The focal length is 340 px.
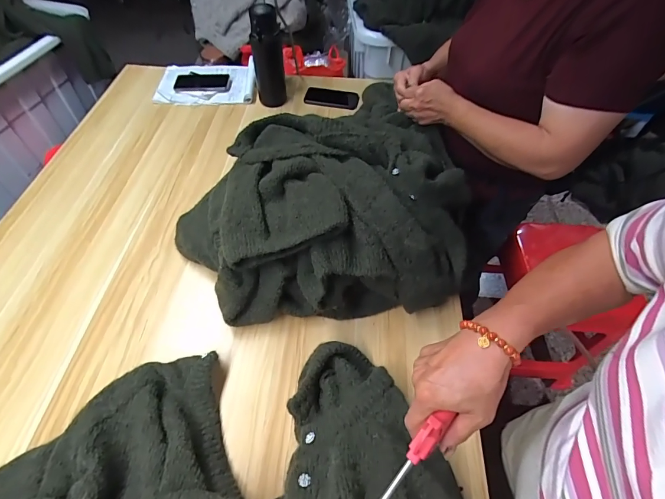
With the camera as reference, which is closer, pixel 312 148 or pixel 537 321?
pixel 537 321

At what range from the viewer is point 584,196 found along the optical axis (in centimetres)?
171.1

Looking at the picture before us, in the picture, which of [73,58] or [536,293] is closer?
[536,293]

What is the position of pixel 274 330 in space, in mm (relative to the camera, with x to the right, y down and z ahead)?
(-106, 146, 621)

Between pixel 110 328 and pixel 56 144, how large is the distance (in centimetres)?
97.4

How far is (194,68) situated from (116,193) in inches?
20.31

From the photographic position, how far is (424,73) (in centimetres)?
71.8

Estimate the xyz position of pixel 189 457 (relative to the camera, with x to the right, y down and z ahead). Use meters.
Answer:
(-0.195, 0.285, 0.466)

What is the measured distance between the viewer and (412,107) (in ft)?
2.160

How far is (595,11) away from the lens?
0.489 m

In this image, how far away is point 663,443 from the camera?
215mm

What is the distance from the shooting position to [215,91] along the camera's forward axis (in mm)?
1020

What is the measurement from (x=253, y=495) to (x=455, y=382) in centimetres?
36.1

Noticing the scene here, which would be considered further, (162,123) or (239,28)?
(239,28)

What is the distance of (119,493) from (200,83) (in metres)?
1.027

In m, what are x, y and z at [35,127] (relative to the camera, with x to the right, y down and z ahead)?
(-0.989, -0.406, 1.125)

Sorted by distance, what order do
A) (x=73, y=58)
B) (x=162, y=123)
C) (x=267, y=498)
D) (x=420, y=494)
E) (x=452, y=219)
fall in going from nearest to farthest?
(x=420, y=494)
(x=267, y=498)
(x=452, y=219)
(x=162, y=123)
(x=73, y=58)

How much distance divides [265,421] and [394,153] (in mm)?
522

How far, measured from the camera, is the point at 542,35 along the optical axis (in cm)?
53.3

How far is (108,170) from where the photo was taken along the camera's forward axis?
842 mm

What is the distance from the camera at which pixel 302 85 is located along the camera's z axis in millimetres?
1106

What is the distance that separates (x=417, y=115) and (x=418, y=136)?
0.125ft

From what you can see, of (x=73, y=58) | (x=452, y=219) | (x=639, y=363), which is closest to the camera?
(x=639, y=363)
